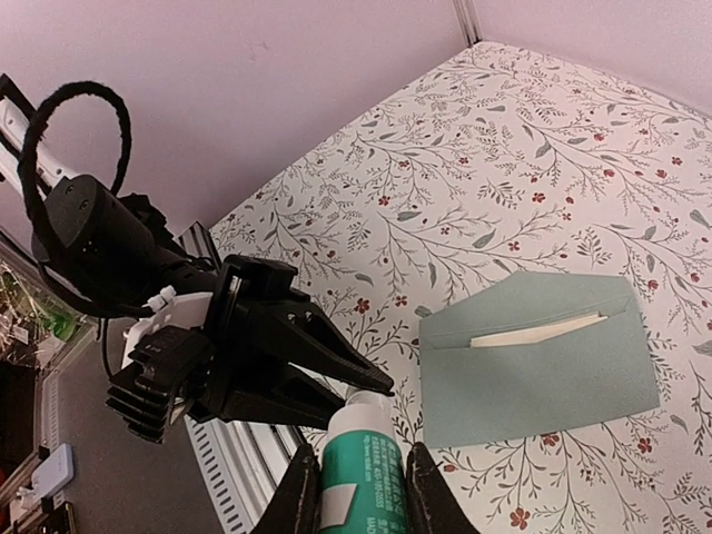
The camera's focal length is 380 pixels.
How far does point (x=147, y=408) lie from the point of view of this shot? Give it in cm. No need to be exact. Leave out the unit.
11

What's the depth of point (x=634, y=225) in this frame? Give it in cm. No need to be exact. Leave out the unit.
34

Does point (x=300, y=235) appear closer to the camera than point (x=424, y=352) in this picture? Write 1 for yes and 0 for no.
0

